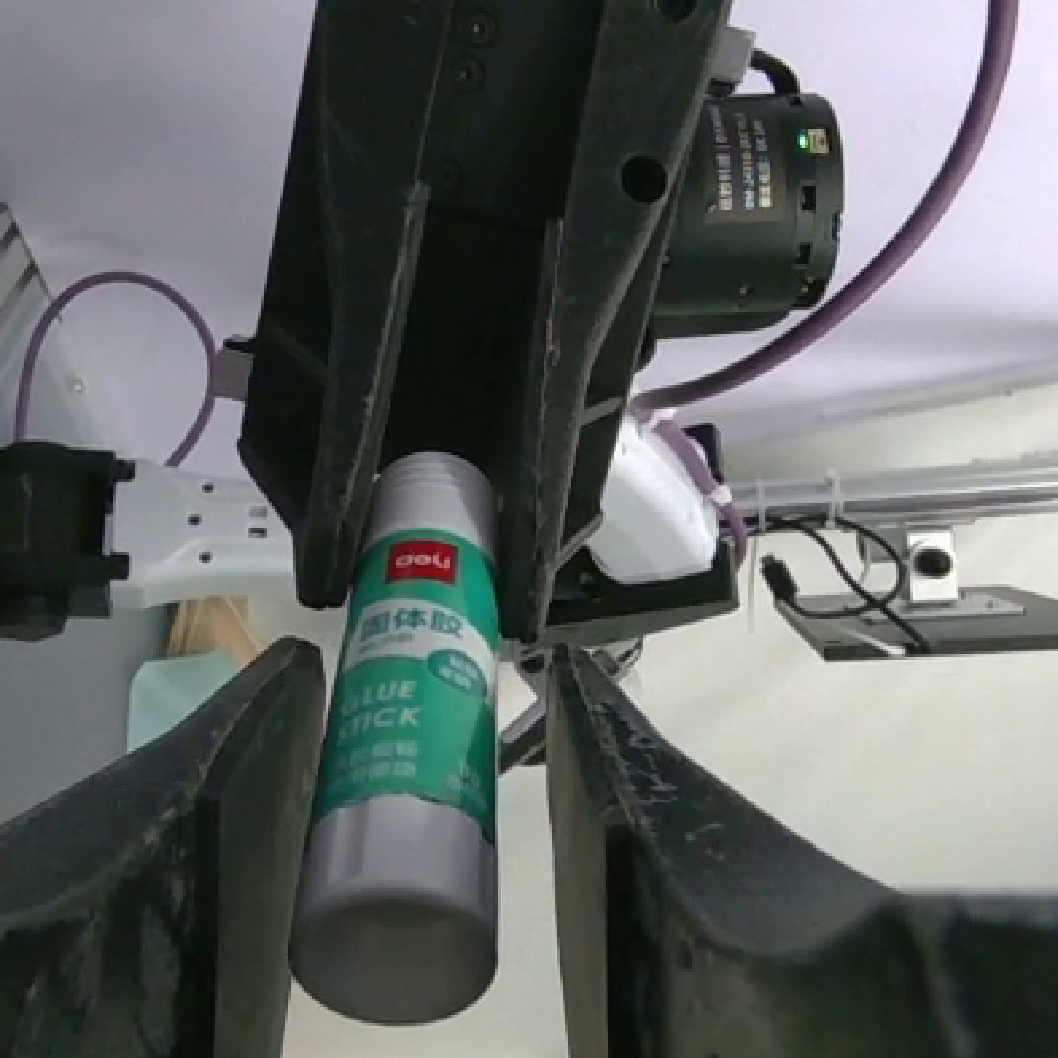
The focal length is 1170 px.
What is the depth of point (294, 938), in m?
0.105
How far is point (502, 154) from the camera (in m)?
0.210
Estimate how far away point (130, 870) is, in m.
0.075
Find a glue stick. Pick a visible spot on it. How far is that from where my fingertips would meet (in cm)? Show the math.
Where the fingertips would meet: at (433, 661), depth ≈ 14.9 cm
Glue stick: at (407, 760), depth ≈ 11.3 cm
Forward = object depth − fingertip depth = 11.3 − 14.9 = -3.6 cm
Right of the fingertips ≈ -0.1 cm
Down from the fingertips ≈ 0.6 cm
Straight-line distance = √(forward² + right² + down²) = √((-3.6)² + (-0.1)² + 0.6²) = 3.7 cm
